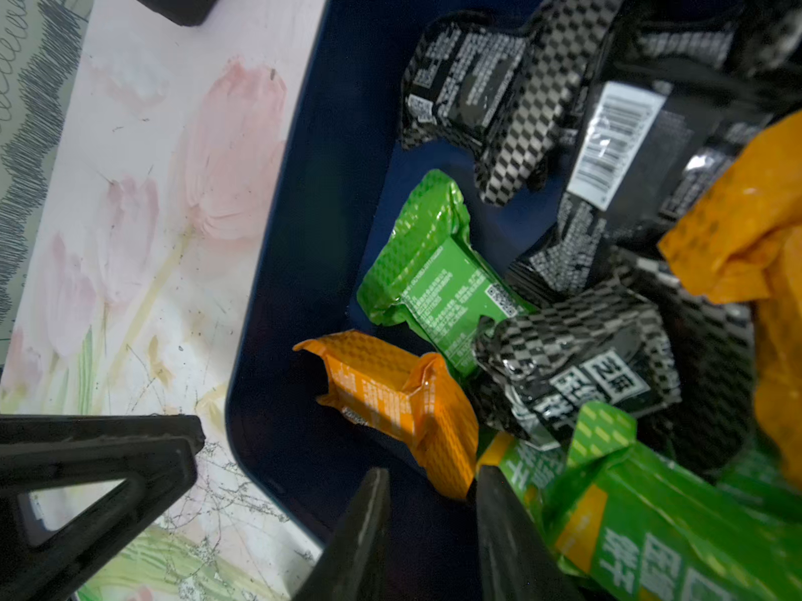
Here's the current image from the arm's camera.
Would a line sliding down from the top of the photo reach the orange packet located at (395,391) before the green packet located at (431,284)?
no

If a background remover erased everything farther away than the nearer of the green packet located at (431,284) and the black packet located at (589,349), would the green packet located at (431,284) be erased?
yes

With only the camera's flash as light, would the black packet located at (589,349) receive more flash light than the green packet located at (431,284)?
yes

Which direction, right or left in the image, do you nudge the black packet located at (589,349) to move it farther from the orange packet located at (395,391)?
right

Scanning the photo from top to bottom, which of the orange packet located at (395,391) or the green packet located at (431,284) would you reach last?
the orange packet

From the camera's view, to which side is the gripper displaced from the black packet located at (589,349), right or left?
left

